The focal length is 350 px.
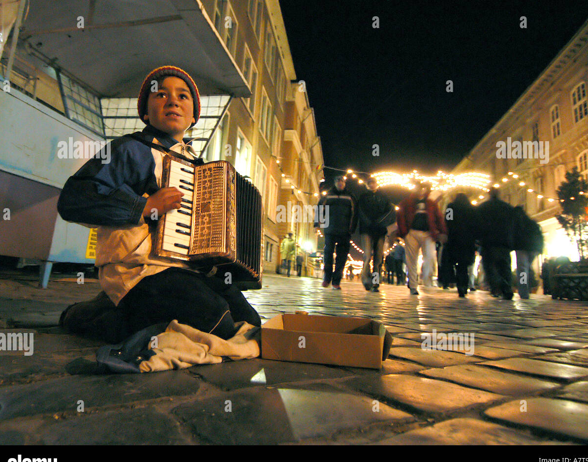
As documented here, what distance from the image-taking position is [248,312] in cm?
220

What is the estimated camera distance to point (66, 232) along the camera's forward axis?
15.9 ft

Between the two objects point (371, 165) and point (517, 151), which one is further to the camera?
point (371, 165)

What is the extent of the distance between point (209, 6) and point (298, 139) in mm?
17528

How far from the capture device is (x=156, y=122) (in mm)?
2160

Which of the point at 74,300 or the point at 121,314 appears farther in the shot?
the point at 74,300

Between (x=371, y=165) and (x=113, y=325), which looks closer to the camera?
(x=113, y=325)

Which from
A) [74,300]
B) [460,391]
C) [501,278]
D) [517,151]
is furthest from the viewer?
[517,151]

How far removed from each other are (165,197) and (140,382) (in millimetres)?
880

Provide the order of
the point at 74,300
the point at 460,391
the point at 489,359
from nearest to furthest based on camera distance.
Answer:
the point at 460,391
the point at 489,359
the point at 74,300

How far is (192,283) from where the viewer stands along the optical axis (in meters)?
1.77

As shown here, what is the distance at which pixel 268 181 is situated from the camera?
21.4 metres

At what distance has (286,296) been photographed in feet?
18.5

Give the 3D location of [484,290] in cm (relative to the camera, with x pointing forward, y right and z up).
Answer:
(1105, 615, -192)

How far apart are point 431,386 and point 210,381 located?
828 millimetres

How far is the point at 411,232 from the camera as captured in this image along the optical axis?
7.85 metres

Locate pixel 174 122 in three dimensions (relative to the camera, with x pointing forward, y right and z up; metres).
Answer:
(2.14, -0.72, 0.65)

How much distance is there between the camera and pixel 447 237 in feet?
25.2

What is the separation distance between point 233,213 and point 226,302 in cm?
50

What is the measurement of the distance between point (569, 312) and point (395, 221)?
12.5ft

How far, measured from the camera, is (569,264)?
26.3 feet

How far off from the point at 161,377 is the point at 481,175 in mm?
16199

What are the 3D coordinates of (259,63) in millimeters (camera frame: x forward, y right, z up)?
(18427, -1778, 8704)
